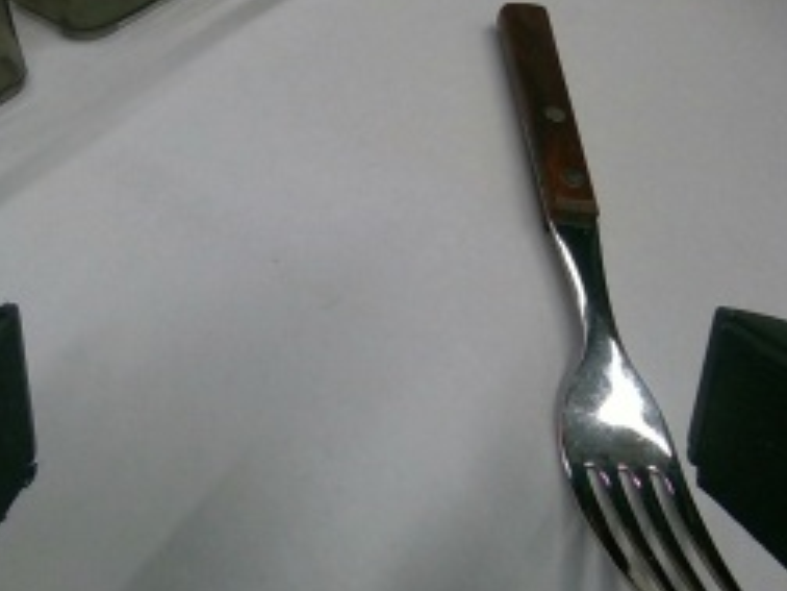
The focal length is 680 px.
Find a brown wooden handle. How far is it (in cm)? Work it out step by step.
Location: (544, 114)
Edge pixels: (519, 121), (570, 107)
Apparent span = √((570 − 519)² + (121 − 107)²) = 53 px
True span ≈ 1.6 cm
Depth = focal length × true span / apparent span = 680 × 1.6 / 53 = 20.5 cm
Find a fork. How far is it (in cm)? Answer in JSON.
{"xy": [613, 442], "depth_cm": 13.7}
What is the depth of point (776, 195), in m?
0.194
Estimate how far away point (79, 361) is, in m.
0.146
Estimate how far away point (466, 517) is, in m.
0.130
